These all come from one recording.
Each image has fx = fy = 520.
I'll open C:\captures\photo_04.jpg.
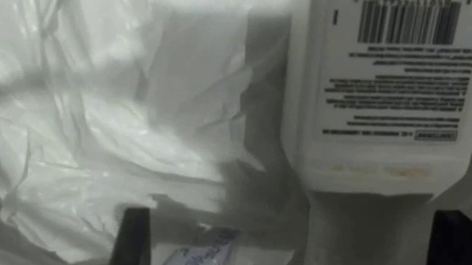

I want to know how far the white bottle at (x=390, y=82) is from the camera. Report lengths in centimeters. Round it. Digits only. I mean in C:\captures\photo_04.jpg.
16
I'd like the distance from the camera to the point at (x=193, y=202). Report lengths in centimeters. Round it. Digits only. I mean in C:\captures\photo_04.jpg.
19
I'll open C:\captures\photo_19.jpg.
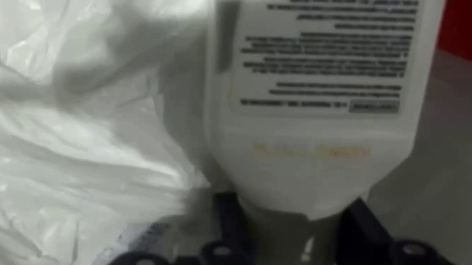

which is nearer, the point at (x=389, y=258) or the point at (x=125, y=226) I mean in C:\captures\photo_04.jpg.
point at (x=125, y=226)
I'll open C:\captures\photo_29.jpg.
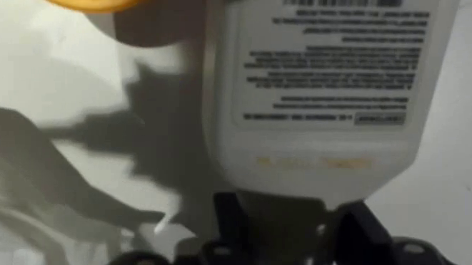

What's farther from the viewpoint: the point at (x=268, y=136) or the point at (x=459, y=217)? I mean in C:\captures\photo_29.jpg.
point at (x=459, y=217)
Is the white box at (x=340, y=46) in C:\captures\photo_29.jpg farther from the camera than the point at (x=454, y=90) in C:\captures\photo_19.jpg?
No.
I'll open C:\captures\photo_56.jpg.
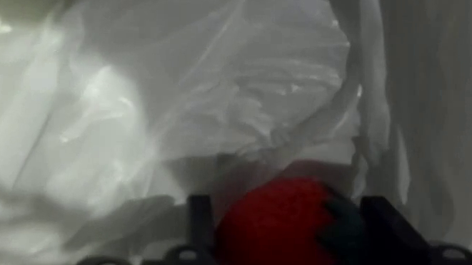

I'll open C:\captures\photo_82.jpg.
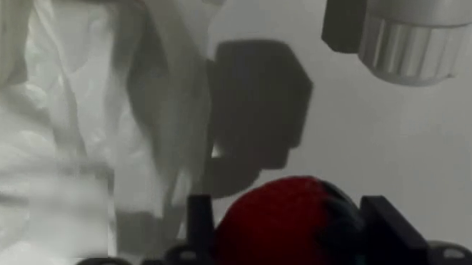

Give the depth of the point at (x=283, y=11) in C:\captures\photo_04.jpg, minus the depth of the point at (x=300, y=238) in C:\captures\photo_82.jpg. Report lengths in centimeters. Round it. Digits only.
3
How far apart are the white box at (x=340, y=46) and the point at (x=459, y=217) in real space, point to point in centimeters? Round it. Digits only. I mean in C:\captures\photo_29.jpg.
12
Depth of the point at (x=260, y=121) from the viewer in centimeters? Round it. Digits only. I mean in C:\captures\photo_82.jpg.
21
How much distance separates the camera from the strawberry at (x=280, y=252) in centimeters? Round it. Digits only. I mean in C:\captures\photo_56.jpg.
14
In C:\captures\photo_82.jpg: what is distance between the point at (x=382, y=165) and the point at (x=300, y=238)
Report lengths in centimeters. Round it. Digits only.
9
